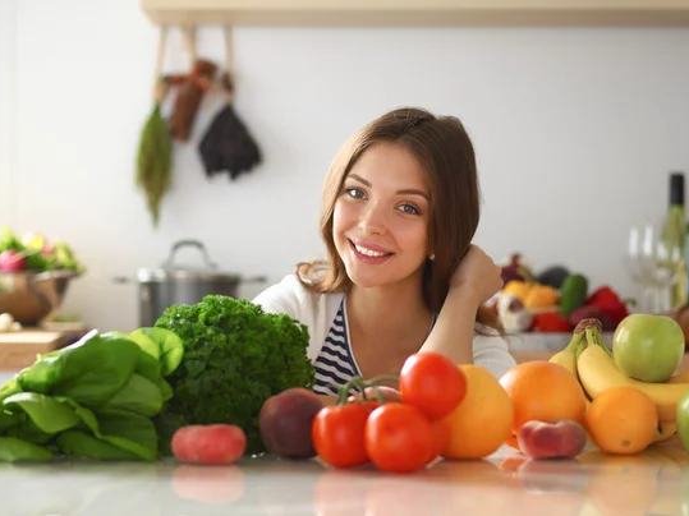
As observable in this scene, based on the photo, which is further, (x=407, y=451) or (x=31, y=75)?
(x=31, y=75)

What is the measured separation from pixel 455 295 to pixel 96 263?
1858mm

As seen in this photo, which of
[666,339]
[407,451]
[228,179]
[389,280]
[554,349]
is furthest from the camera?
[228,179]

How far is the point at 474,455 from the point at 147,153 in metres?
2.35

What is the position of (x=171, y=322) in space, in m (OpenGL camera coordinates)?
(-0.16, -0.06, -0.99)

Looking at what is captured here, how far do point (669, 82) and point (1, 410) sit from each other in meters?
2.76

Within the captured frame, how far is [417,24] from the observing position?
322 cm

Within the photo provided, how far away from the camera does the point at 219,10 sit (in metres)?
3.01

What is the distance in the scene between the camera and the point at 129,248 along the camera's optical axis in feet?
10.6

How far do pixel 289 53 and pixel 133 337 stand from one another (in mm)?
2368

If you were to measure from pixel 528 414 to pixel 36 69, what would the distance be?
8.51ft

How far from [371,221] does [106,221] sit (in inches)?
75.0

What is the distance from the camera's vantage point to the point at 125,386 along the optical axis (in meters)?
0.89

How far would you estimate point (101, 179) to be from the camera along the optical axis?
3.23m

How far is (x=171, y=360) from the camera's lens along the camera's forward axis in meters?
0.95

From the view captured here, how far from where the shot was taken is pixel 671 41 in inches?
129

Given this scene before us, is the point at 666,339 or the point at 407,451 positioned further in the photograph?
the point at 666,339

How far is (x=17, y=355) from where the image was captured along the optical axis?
7.89 feet

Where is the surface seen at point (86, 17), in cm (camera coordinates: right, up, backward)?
(-77, 72, -322)

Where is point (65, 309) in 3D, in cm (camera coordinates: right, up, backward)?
(-83, -16, -323)

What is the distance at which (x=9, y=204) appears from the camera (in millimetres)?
3244

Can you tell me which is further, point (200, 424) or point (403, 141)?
point (403, 141)

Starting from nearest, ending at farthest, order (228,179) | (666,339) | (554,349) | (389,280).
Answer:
(666,339)
(389,280)
(554,349)
(228,179)
